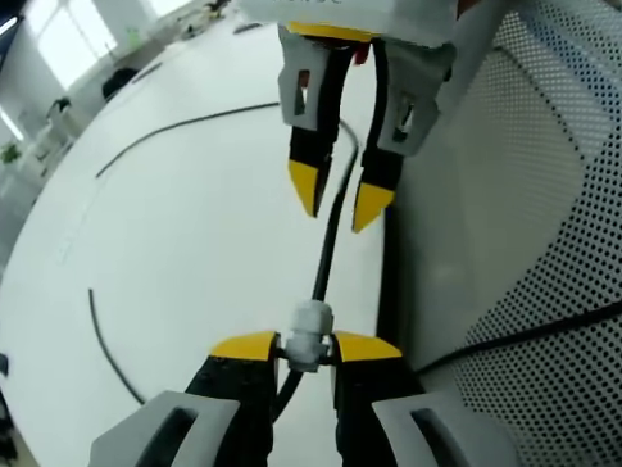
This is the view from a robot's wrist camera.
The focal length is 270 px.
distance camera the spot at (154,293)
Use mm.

282

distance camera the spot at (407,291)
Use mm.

221

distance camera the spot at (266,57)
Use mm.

563

